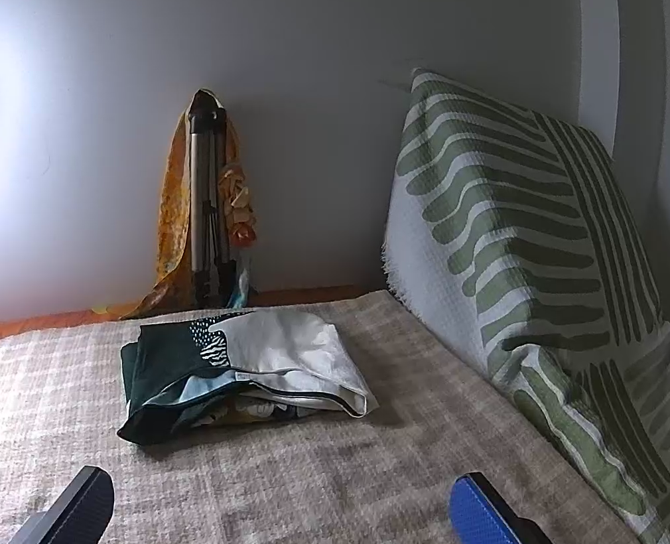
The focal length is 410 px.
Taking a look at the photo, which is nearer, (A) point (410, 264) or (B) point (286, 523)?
(B) point (286, 523)

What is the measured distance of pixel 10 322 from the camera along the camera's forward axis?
0.502 metres

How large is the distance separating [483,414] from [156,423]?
330 millimetres

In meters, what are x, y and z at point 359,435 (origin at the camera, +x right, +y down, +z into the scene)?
(0.026, 0.150, 0.358)

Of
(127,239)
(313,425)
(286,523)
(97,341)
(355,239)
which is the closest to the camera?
(286,523)

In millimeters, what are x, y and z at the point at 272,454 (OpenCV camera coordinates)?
(-52, 158, 327)

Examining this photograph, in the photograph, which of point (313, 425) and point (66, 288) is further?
point (66, 288)

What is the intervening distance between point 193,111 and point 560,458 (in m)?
0.623

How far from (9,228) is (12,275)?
7.8 cm

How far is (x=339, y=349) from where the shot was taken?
1.509 feet

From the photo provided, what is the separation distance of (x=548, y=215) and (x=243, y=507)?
61.2 centimetres

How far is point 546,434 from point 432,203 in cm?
36.7

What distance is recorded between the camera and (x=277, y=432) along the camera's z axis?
35.2 centimetres

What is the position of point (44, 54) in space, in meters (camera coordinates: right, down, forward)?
(-0.390, -0.340, 0.417)

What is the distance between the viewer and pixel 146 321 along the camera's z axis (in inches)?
20.68

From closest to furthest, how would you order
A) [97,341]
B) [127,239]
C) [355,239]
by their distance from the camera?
1. [97,341]
2. [127,239]
3. [355,239]

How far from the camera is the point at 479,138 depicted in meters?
0.605

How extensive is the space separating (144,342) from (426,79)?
627mm

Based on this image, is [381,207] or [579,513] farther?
[381,207]

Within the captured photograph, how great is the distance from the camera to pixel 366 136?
70.8 centimetres

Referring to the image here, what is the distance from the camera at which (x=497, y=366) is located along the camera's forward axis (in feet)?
1.565

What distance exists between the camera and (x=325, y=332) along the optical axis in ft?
1.610

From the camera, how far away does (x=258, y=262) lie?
69.6 cm
